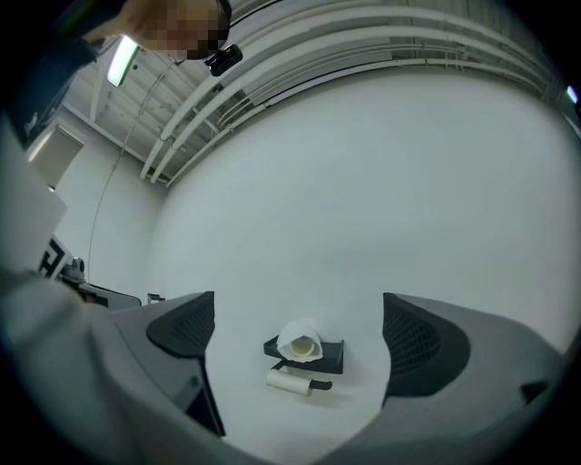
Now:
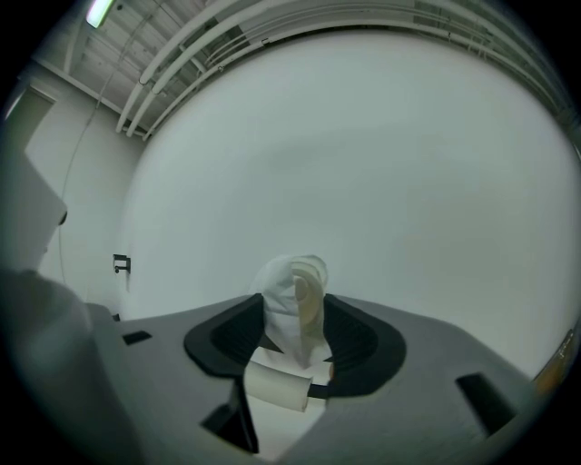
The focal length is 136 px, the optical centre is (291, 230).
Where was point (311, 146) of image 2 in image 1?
[311, 240]
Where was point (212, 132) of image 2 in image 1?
[237, 208]
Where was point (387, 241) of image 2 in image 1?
[357, 306]
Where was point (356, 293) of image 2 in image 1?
[339, 336]
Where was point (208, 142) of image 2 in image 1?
[235, 218]
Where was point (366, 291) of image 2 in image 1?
[345, 334]
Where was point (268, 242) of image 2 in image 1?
[287, 305]
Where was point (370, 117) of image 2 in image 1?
[352, 212]
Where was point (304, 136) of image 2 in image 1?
[306, 231]
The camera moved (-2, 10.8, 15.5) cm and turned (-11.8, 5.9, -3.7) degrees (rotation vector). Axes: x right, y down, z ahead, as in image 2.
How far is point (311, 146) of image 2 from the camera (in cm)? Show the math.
In image 1: (311, 240)
Lens distortion: too large to triangulate
Depth by eye ~ 23.0 cm
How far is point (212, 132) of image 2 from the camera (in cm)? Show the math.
In image 1: (237, 208)
Lens distortion: too large to triangulate
Depth by eye ~ 37.6 cm
